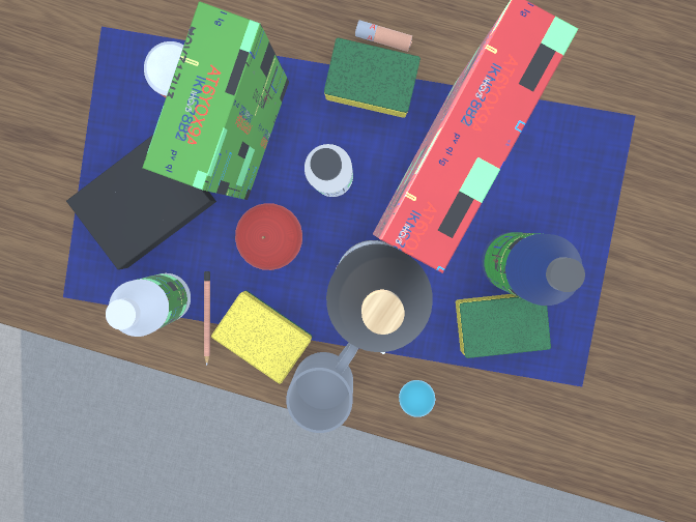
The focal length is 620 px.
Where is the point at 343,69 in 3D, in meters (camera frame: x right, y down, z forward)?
(-0.005, -0.214, 0.691)

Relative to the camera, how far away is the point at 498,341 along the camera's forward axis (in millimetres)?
708

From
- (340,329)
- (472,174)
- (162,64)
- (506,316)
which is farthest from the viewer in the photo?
(506,316)

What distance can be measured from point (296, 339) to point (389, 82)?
31.2 centimetres

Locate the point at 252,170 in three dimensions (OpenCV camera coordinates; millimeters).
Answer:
(-109, -103, 703)

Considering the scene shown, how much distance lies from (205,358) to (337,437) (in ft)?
3.103

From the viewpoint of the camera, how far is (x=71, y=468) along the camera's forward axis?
1.633 m

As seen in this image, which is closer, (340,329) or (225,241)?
(340,329)

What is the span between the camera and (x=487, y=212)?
73.6 cm

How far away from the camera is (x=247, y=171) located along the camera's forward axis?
677 millimetres

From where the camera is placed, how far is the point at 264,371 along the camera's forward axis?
72.2cm

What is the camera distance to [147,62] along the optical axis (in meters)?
0.600

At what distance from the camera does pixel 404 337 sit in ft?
1.616

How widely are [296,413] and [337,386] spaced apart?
7.6 cm

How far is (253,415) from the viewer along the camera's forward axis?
1616mm

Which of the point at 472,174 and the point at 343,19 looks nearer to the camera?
the point at 472,174

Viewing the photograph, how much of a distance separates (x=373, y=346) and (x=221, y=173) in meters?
0.215

